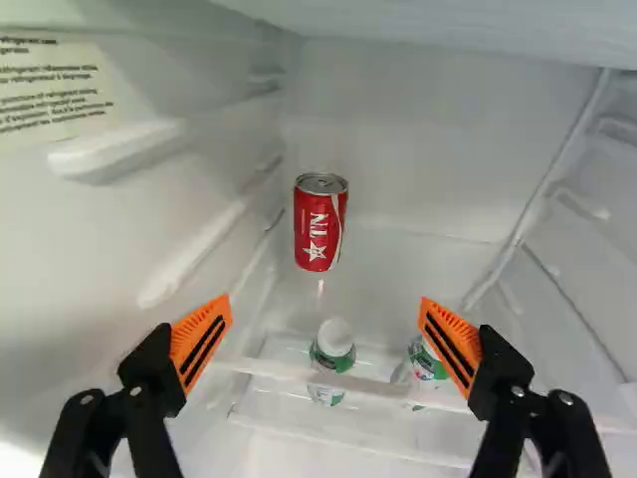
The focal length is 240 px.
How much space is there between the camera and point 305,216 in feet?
0.792

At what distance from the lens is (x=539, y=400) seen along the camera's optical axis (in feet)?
0.345

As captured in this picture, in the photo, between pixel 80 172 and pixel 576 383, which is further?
pixel 576 383

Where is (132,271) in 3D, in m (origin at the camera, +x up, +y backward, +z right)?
(-0.012, -0.135, -0.114)

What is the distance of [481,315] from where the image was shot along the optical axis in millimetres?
432

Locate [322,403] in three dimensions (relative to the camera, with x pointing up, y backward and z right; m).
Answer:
(-0.208, -0.320, -0.009)

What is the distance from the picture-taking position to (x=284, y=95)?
31.0cm

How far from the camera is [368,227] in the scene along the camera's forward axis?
39.8cm

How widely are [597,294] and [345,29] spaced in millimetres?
365

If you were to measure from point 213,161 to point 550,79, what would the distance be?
37.3cm

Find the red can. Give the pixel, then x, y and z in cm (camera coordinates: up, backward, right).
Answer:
[320,234], at (1.6, -24.9, -0.9)

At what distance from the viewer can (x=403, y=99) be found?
0.967ft

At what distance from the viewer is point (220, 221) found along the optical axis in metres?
0.214

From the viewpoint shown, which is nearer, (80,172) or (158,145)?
(80,172)

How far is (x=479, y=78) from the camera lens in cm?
27.1

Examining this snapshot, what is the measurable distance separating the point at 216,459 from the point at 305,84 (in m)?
0.491

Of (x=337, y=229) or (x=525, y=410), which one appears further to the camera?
(x=337, y=229)

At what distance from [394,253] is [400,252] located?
0.010 m
